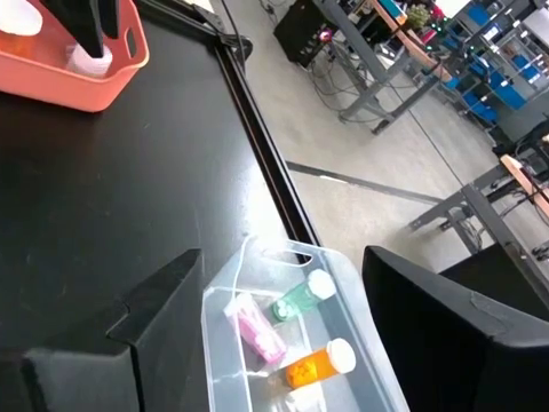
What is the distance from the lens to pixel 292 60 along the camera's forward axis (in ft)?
10.83

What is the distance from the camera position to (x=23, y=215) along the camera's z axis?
264mm

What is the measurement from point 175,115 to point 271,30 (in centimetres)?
340.5

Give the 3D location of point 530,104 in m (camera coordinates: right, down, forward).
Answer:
(2.983, -1.185, 4.444)

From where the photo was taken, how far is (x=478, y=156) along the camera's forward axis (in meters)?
4.84

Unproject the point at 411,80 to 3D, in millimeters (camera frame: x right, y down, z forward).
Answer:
(1386, -1277, 3831)

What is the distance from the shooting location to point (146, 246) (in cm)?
31.8

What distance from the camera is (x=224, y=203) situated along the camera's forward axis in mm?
416

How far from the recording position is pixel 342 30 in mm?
3196

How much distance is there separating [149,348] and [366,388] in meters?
0.34

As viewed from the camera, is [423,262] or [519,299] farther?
[423,262]

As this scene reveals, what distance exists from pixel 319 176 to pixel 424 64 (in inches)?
53.32

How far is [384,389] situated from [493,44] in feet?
17.54

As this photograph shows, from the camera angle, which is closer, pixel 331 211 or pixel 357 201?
pixel 331 211

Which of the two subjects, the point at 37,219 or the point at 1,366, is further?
the point at 37,219

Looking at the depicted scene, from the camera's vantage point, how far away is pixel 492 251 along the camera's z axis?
7.430ft

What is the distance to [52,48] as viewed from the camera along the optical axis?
0.37 metres

